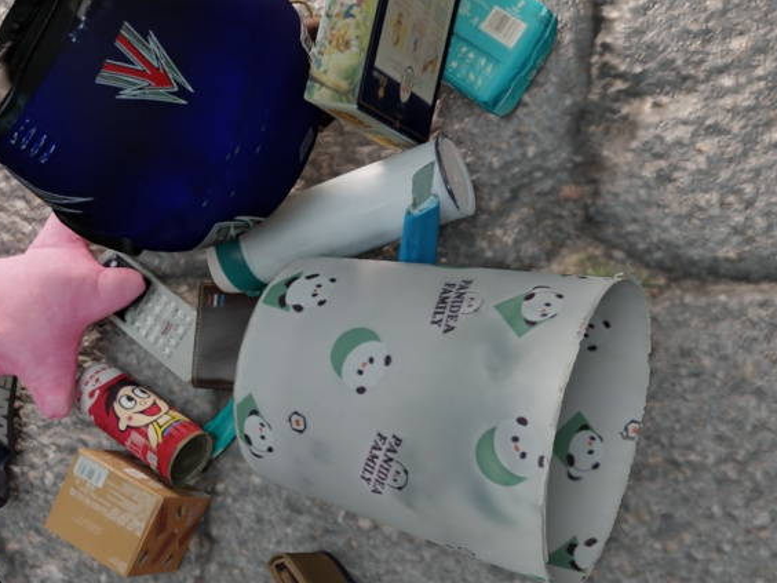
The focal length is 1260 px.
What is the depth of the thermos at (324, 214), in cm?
102.9
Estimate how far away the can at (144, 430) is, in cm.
112.2
